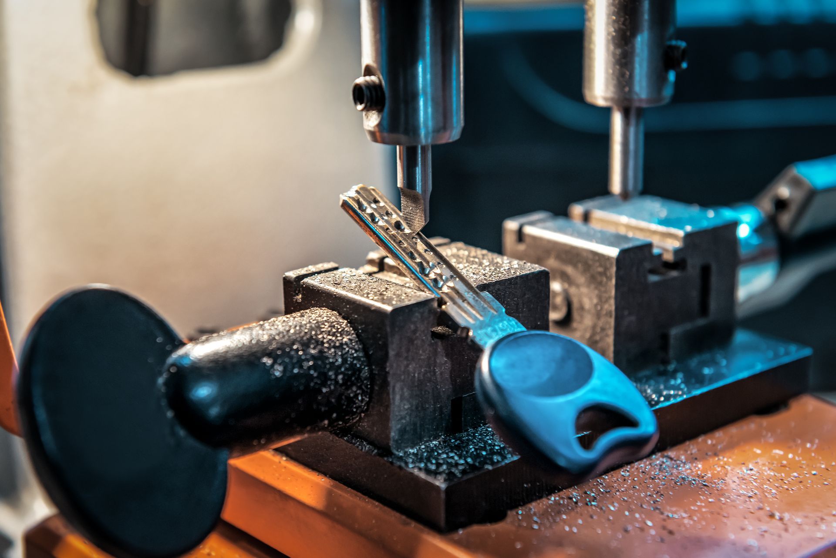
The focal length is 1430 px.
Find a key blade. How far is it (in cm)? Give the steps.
Position in the image: (427, 265)
Endpoints: (348, 191), (501, 335)
Apparent span = sqrt((501 - 348)^2 + (335 - 191)^2) = 210 px
Physical span: about 3.6 cm
Depth = focal length * physical span / apparent span = 1430 * 3.6 / 210 = 24.5 cm
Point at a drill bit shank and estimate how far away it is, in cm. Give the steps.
Position in the image: (415, 185)
Endpoints: (413, 145), (416, 231)
Apparent span = sqrt((416 - 413)^2 + (231 - 145)^2) = 86 px
Physical span: about 1.5 cm
Depth = focal length * physical span / apparent span = 1430 * 1.5 / 86 = 24.9 cm
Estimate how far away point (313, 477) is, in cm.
25.4
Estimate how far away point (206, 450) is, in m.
0.224
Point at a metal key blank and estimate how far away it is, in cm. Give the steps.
Position in the image: (518, 358)
Endpoints: (345, 193), (624, 461)
Apparent span = sqrt((624 - 345)^2 + (461 - 193)^2) = 387 px
Physical span: about 6.0 cm
Depth = focal length * physical span / apparent span = 1430 * 6.0 / 387 = 22.2 cm
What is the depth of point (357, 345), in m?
0.239
